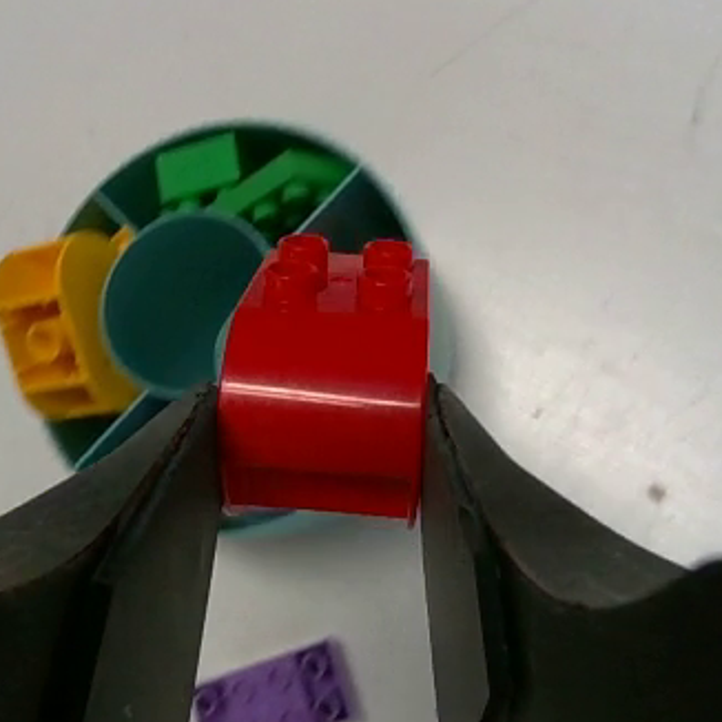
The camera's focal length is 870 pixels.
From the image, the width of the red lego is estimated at 0.03 meters.
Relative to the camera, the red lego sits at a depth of 0.13 meters.
